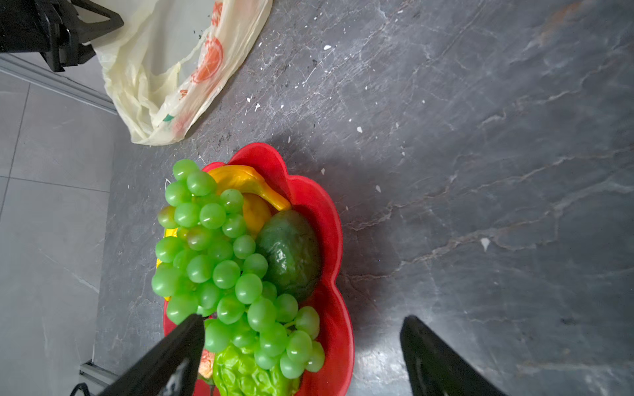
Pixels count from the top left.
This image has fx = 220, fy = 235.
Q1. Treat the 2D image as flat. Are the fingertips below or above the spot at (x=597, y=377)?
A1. Above.

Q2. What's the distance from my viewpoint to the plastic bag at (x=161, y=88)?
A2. Roughly 38.8 cm.

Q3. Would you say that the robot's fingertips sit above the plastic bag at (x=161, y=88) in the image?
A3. No.

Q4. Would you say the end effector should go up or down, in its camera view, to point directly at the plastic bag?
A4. Up.

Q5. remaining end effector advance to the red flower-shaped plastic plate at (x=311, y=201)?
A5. Roughly 10.6 cm.

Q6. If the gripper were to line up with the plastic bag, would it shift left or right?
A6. Left.

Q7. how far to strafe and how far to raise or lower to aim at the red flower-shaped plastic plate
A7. Right 0.9 cm, then up 0.0 cm.

